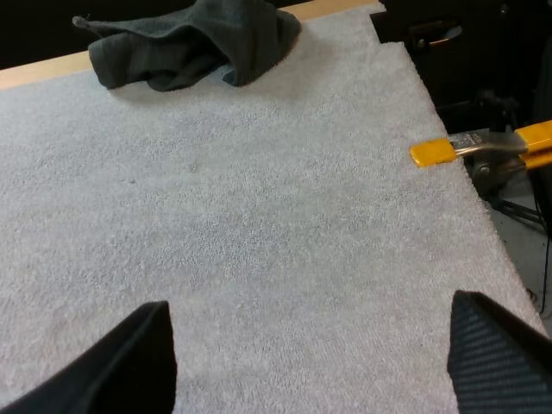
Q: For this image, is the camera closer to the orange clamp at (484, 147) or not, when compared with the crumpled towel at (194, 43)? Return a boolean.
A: true
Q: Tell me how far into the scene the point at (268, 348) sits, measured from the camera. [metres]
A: The camera is 0.37 metres from the point at (268, 348).
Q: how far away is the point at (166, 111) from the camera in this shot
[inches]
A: About 23 inches from the camera.
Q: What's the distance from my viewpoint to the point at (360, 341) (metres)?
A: It's roughly 0.36 metres from the lens.
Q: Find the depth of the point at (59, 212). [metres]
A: Approximately 0.50 metres.
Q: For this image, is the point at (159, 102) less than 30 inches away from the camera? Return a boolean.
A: true
